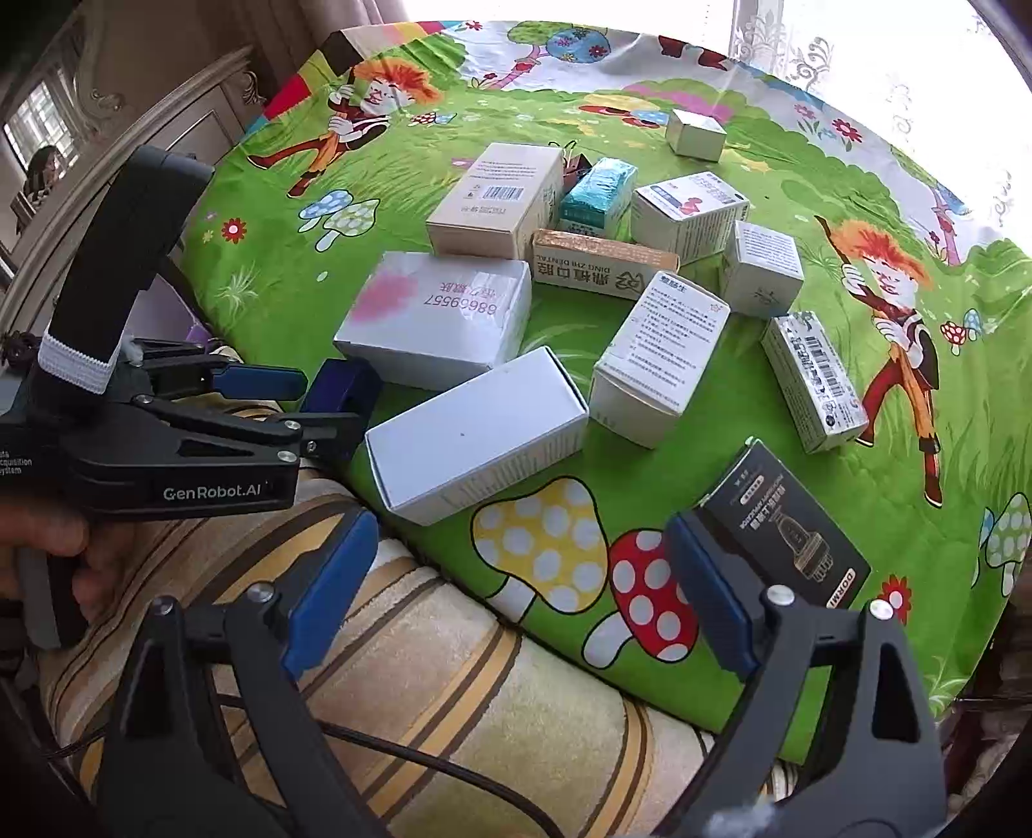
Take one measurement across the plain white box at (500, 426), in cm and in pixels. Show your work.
True size ≈ 8.5 cm
Endpoints: (378, 488), (577, 389)
Size in pixels = √((577 − 378)² + (488 − 389)²) = 222 px
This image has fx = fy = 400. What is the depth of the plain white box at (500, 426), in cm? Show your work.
Distance from the camera = focal length × true size / size in pixels = 400 × 8.5 / 222 = 15.3 cm
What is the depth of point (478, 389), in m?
0.155
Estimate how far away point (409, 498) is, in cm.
13.8
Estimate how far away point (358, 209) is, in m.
0.290
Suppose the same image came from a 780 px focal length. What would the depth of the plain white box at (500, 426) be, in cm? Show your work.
Distance from the camera = focal length × true size / size in pixels = 780 × 8.5 / 222 = 29.9 cm
